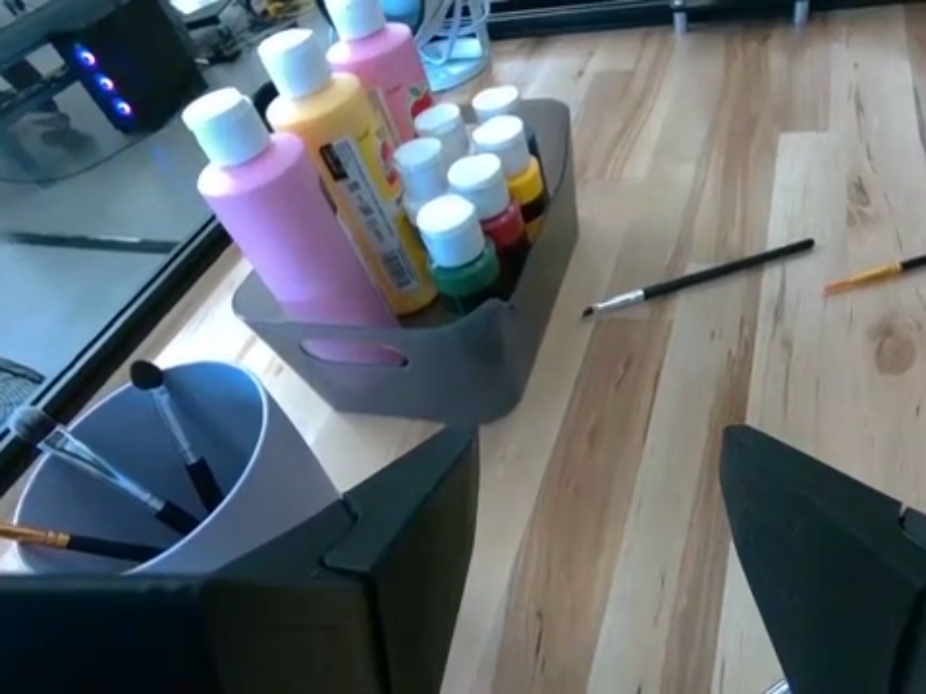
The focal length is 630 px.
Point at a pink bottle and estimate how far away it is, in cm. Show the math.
Position in the image: (257, 184)
Endpoints: (238, 243), (326, 195)
Apparent size = sqrt((326 - 238)**2 + (243 - 195)**2) = 100 px
Real size ~ 4.4 cm
Distance from the camera = focal length * real size / apparent size = 630 * 4.4 / 100 = 27.7 cm
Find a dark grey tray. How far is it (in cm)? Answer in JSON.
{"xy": [458, 382], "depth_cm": 29.9}
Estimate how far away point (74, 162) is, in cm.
303.9
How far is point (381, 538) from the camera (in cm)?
6.5
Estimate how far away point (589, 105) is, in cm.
53.4
